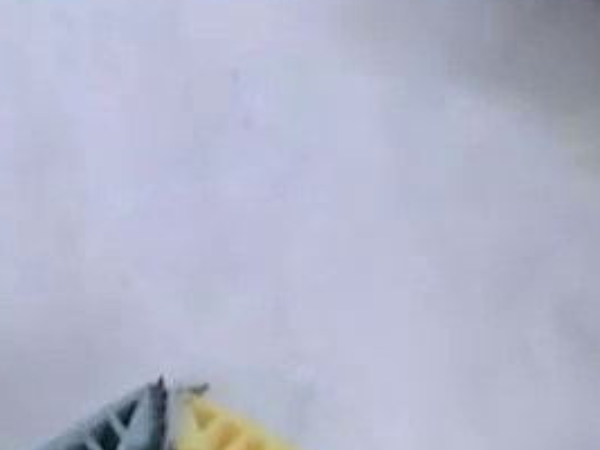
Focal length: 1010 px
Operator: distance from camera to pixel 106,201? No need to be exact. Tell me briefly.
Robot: Depth: 19 cm.
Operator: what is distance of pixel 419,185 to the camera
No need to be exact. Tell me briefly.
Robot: The depth is 19 cm.
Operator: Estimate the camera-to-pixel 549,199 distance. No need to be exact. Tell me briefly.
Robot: Approximately 19 cm.
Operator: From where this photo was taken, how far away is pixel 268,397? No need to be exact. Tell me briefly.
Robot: I'd say 17 cm.
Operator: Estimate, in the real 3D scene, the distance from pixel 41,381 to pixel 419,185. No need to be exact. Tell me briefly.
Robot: Around 8 cm.
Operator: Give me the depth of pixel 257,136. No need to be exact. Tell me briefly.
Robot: Somewhere near 20 cm.
